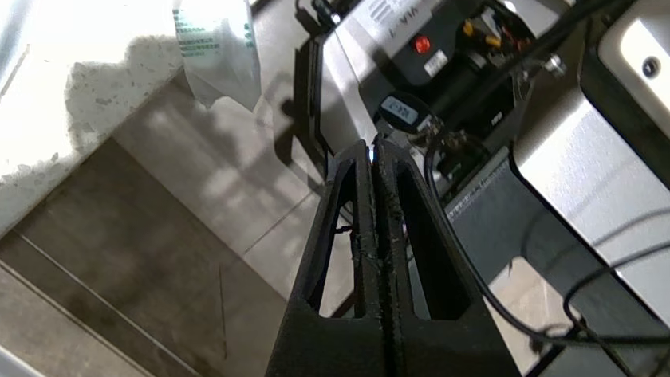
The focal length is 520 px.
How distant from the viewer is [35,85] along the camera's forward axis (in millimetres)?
192

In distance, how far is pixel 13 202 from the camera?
0.200 meters

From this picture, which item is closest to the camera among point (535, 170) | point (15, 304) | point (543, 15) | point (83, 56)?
point (83, 56)

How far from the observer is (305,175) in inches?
40.32

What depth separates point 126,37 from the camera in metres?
0.196

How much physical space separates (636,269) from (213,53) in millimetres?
237

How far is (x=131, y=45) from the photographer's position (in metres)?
0.197

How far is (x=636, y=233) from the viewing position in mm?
270

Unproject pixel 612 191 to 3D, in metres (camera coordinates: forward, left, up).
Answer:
(0.265, -0.141, -0.002)

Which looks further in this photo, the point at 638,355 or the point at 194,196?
the point at 194,196

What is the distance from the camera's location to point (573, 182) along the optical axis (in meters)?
0.262

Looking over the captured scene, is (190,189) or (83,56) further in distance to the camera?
(190,189)

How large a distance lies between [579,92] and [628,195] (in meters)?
0.059

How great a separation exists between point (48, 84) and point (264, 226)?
847 mm

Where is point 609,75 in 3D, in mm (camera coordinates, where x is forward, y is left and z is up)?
(278, -147, 61)

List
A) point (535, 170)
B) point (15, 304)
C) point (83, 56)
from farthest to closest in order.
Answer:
point (15, 304) → point (535, 170) → point (83, 56)

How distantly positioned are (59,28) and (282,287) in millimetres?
928

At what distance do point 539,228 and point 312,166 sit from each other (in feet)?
2.525

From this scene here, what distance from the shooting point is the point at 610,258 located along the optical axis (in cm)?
26.9

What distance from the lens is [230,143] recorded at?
975 mm

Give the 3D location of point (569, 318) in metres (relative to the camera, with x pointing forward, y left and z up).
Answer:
(0.265, -0.119, -0.066)

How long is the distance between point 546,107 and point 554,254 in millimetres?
77

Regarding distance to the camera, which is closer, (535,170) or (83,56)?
(83,56)
